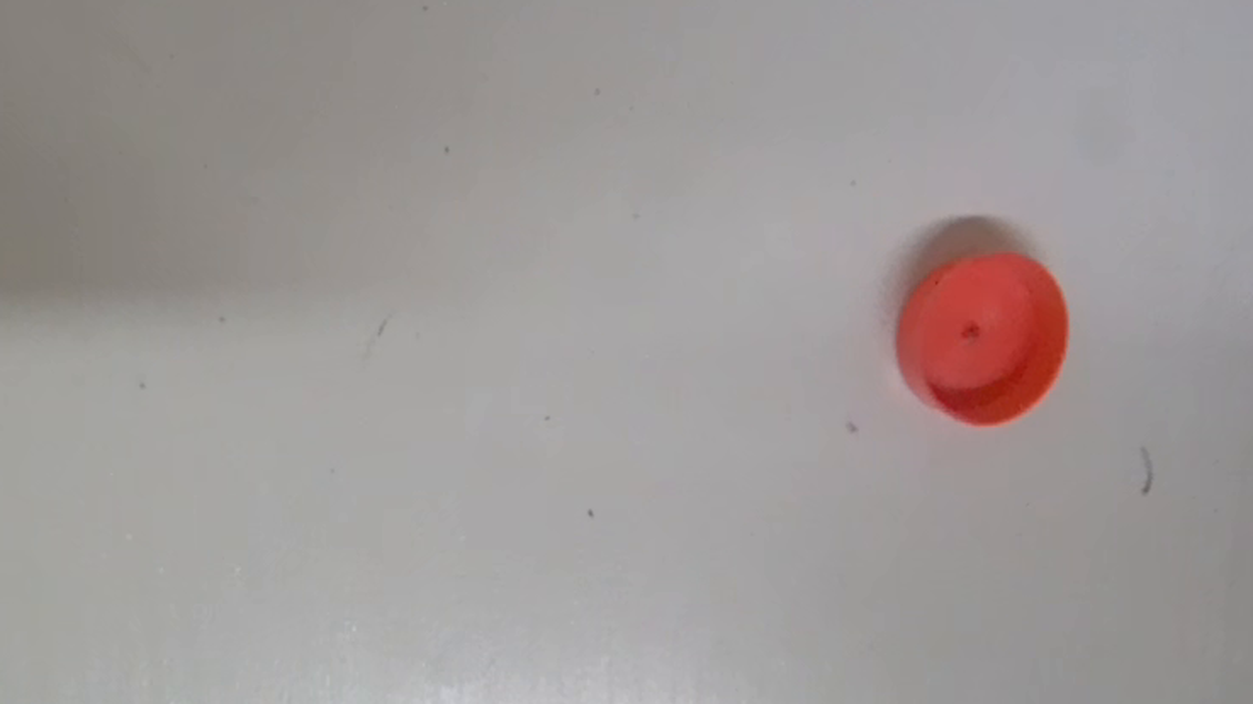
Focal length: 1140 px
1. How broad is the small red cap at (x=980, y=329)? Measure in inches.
1.1 in
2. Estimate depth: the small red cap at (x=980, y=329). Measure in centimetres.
18.9 cm
